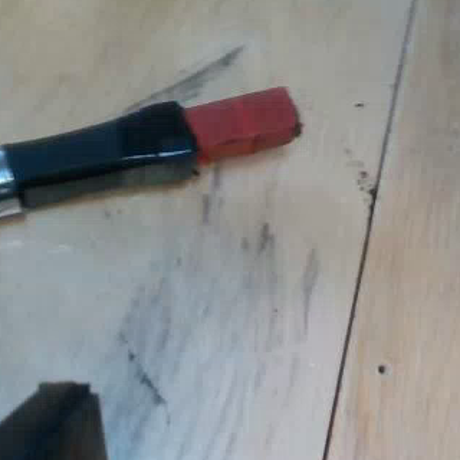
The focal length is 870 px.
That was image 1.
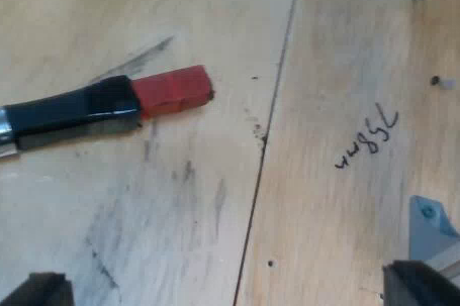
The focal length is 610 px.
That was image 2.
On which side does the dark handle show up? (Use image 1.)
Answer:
left
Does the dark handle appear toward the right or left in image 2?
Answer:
left
